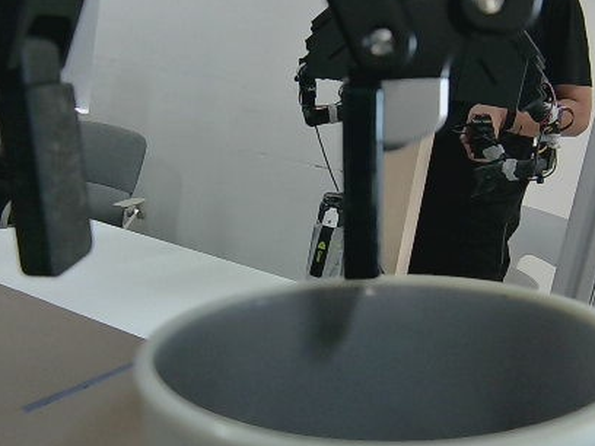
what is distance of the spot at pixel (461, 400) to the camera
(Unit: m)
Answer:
That's 0.151 m.
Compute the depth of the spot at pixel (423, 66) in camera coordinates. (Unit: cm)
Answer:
11.5 cm.
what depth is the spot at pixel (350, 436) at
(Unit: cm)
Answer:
The depth is 15.7 cm.
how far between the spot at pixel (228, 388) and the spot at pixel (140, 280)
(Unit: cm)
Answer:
About 117.8 cm.
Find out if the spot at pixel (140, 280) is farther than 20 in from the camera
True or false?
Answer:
true
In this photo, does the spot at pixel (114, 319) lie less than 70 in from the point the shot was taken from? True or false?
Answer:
true
